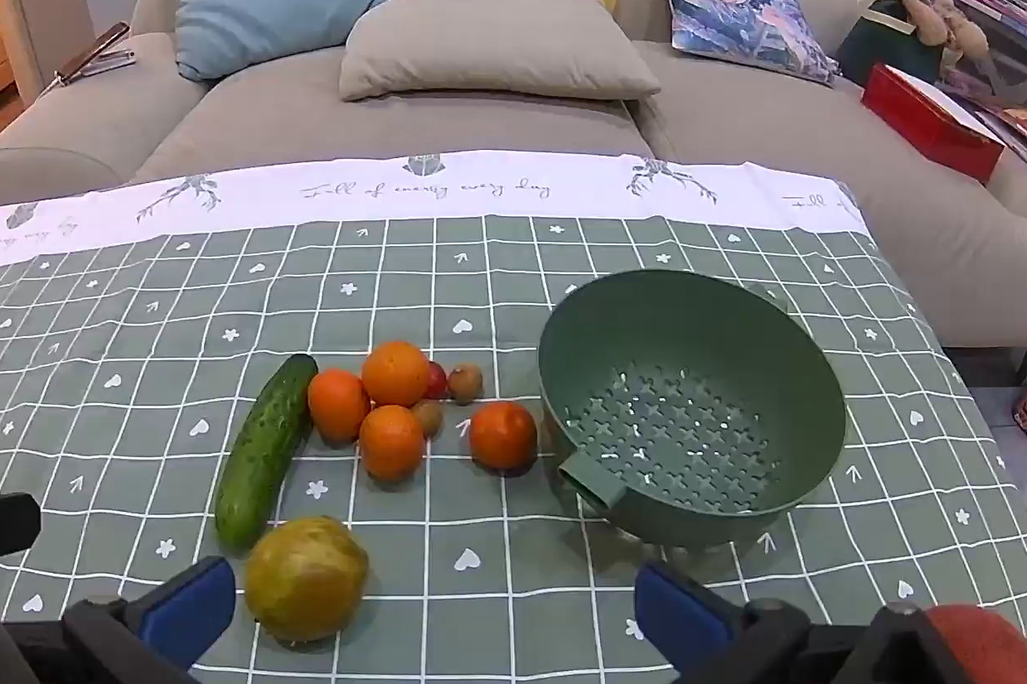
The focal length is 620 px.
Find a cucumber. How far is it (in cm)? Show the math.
Location: (264, 449)
Endpoints: (234, 438), (291, 464)
Span in the image = √((291 - 234)² + (464 - 438)²) = 63 px
Physical span ≈ 4.0 cm
Distance from the camera = focal length · physical span / span in the image = 620 · 4.0 / 63 = 39.4 cm
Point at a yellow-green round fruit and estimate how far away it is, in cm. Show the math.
Location: (307, 577)
Endpoints: (267, 533), (345, 627)
Span in the image = √((345 - 267)² + (627 - 533)²) = 122 px
Physical span ≈ 6.2 cm
Distance from the camera = focal length · physical span / span in the image = 620 · 6.2 / 122 = 31.5 cm
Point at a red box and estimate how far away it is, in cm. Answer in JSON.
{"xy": [930, 119], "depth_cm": 71.3}
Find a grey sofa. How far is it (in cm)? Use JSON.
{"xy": [488, 106], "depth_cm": 77.1}
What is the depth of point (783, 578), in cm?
32.9
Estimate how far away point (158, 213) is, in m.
0.651
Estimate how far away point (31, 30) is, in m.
2.039
